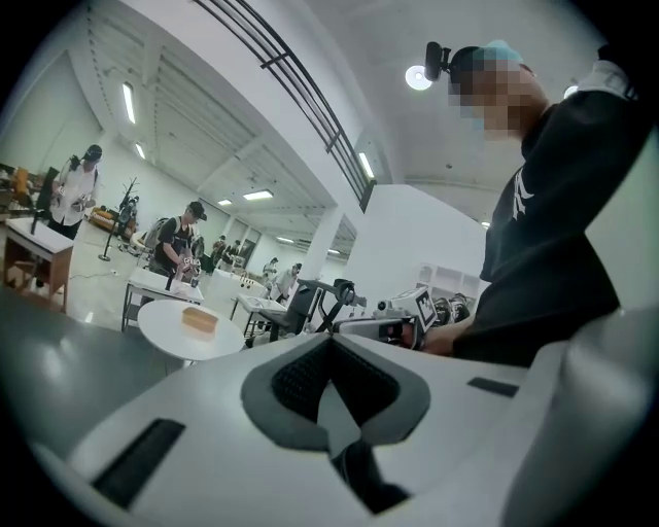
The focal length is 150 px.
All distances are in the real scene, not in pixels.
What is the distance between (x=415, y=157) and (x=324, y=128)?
3.680 meters

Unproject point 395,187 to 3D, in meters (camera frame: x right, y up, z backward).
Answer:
(1.524, 1.691, -3.260)

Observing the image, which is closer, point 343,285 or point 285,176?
point 343,285

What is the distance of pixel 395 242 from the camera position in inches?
108.63

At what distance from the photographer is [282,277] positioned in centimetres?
293.0

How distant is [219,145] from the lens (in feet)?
6.757

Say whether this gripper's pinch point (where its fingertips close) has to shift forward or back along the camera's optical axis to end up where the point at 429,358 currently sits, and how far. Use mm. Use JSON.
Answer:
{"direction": "back", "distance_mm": 50}

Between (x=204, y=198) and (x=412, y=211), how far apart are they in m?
6.690

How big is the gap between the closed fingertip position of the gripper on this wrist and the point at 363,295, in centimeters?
266.8

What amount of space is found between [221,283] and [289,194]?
2.852 meters

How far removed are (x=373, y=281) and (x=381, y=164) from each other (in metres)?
3.726

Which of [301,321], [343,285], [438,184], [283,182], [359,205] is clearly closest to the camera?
[343,285]

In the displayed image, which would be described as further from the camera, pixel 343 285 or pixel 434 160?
pixel 434 160

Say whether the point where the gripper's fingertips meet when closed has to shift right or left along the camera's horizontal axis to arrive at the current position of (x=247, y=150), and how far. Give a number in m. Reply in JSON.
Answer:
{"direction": "left", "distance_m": 1.261}

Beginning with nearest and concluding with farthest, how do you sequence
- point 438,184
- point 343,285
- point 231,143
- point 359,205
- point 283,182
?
1. point 343,285
2. point 231,143
3. point 283,182
4. point 359,205
5. point 438,184

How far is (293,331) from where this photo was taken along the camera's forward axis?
1.497 meters

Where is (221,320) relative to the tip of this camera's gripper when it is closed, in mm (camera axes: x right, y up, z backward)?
(-616, -286, -629)

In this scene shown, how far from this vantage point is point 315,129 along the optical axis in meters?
1.887

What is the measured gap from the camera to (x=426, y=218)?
2.640 m

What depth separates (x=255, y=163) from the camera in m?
2.450

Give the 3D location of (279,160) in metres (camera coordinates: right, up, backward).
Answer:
(-0.829, 1.650, -2.223)

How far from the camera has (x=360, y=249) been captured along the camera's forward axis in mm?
3068

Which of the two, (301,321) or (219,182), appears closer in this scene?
(301,321)

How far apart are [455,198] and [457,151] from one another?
5.165ft

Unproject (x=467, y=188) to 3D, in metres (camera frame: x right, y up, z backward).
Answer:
(4.781, 2.494, -4.059)

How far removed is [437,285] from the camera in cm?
209.2

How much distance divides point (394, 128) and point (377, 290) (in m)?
4.465
